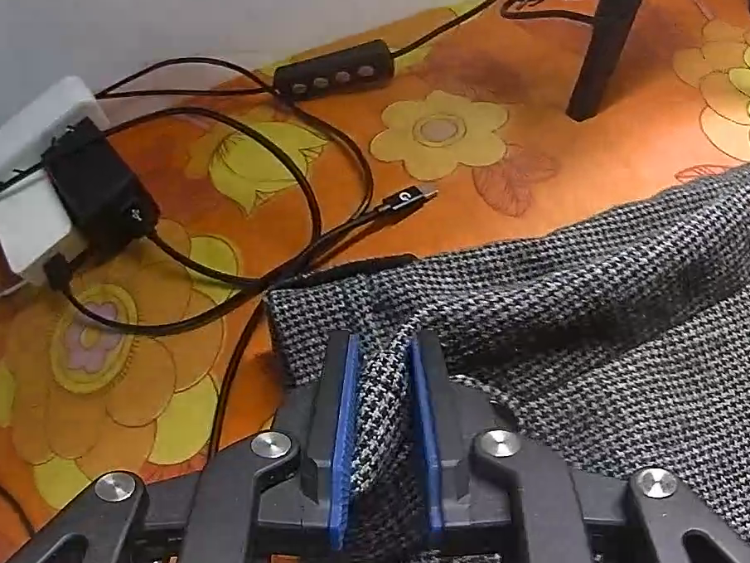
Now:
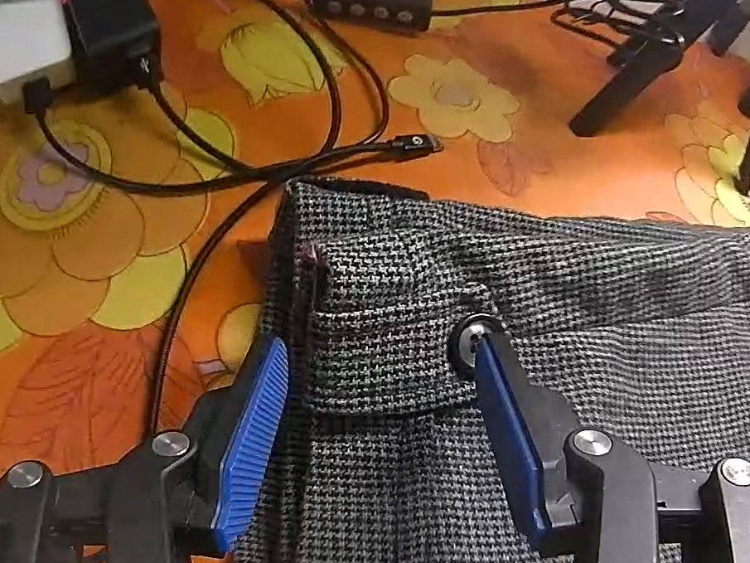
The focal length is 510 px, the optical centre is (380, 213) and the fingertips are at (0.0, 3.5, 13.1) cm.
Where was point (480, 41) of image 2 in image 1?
[453, 62]
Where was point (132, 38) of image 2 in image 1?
[114, 196]
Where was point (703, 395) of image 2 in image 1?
out of view
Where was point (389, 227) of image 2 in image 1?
[369, 305]
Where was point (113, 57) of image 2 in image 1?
[108, 217]
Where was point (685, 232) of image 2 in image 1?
[719, 185]
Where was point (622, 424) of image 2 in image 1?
[684, 451]
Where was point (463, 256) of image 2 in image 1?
[445, 325]
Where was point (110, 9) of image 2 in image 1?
[89, 176]
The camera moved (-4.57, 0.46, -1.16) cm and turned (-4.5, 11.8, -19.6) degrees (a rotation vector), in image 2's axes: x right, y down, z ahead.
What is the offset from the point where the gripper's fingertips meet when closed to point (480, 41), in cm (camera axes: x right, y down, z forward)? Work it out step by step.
In image 1: (453, 62)
Lens distortion: small
With the camera's turn undone = (453, 62) rotated by (4.5, -11.8, 19.6) degrees = (403, 37)
Shift in x = 403 - 480 = -77 px
Pixels from centre = 403 - 380 = 23 px
Depth = (focal length * move right - pixels from centre * move ahead) / shift = (510 * (-4.57) - 23 * (-1.16)) / (-77) = (-2330.7 - (-26.68)) / (-77) = -2304.02 / (-77) = 29.9 cm
Right of the camera ≈ 6.1 cm
Down from the camera ≈ -10.7 cm
Offset = (right, down, depth) - fingertips = (6.1, -10.7, 29.9) - (0.0, 3.5, 13.1) = (6.1, -14.2, 16.8) cm
Between the fingers? no
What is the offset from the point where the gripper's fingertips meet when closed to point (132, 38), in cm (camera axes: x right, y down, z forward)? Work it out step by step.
In image 1: (114, 196)
Lens distortion: large, but it mostly cancels out here
With the camera's turn undone = (114, 196) rotated by (4.5, -11.8, 19.6) degrees = (-8, 29)
Shift in x = -8 - 132 = -140 px
Pixels from centre = -8 - 380 = -388 px
Depth = (focal length * move right - pixels from centre * move ahead) / shift = (510 * (-4.57) - (-388) * (-1.16)) / (-140) = (-2330.7 - 450.08) / (-140) = -2780.78 / (-140) = 19.9 cm
Right of the camera ≈ -11.1 cm
Down from the camera ≈ -7.8 cm
Offset = (right, down, depth) - fingertips = (-11.1, -7.8, 19.9) - (0.0, 3.5, 13.1) = (-11.1, -11.3, 6.8) cm
Between the fingers? no
